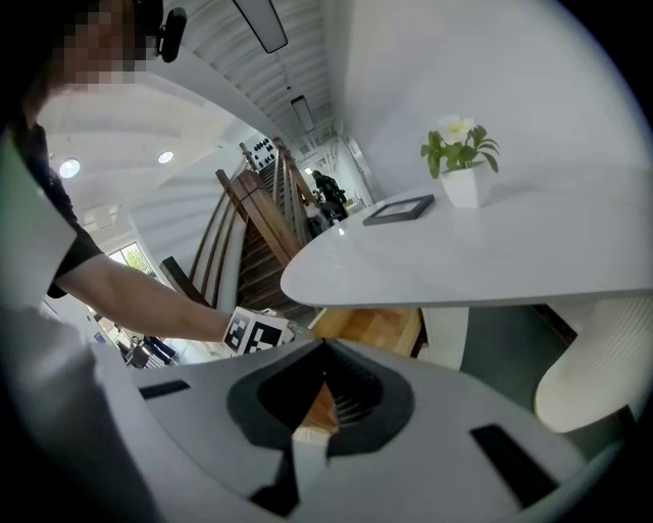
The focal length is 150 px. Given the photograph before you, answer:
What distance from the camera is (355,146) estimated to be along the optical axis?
2551mm

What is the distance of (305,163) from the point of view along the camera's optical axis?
3945mm

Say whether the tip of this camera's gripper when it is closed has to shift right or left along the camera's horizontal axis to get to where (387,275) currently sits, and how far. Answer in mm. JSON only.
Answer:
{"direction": "right", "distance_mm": 79}

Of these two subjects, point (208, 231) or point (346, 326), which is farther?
point (208, 231)

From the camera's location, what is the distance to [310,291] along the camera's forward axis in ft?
0.811

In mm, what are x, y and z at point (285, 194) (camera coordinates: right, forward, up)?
(-487, 1588, 761)

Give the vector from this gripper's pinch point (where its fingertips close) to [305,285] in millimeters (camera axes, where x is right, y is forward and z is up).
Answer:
(-36, 173, 11)

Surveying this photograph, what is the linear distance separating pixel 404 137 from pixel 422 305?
1.603 meters

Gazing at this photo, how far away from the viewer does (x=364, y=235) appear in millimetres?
345

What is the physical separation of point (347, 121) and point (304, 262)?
300.8cm

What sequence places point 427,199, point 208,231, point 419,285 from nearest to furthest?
1. point 419,285
2. point 427,199
3. point 208,231

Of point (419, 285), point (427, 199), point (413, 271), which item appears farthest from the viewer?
point (427, 199)

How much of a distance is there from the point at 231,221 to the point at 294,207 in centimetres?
149.5

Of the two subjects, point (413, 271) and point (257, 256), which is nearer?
point (413, 271)

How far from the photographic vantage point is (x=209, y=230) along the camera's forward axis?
1.978 metres

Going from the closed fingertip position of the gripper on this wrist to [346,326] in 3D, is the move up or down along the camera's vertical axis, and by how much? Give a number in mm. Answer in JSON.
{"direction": "down", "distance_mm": 141}

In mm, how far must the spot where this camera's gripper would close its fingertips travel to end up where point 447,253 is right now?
163

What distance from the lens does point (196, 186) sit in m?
1.977

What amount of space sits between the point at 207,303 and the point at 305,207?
1.962m

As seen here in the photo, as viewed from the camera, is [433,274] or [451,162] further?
[451,162]

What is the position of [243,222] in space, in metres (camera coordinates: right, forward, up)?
(-1.713, 2.785, 0.818)

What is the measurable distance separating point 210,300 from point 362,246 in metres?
2.025

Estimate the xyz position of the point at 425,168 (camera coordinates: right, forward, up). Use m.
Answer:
(0.820, 1.049, 0.804)

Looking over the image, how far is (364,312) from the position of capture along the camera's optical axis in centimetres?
45.9

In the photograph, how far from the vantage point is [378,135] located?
1489 mm

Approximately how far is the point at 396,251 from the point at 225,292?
2.226 meters

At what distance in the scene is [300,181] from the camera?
8.684 feet
